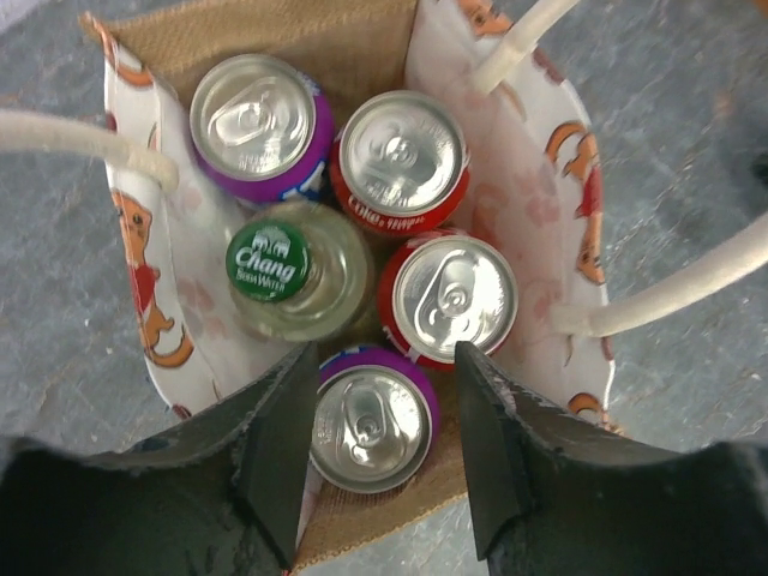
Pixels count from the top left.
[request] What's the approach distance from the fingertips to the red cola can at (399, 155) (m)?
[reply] About 0.09 meters.
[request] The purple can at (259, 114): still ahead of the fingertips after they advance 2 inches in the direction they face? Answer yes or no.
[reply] Yes.
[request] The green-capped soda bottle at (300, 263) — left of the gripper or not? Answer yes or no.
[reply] Yes.
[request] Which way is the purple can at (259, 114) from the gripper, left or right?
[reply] Left.
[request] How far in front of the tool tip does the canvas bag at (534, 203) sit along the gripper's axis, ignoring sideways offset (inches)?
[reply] About 3 inches.
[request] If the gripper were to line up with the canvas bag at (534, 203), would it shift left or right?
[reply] Right.
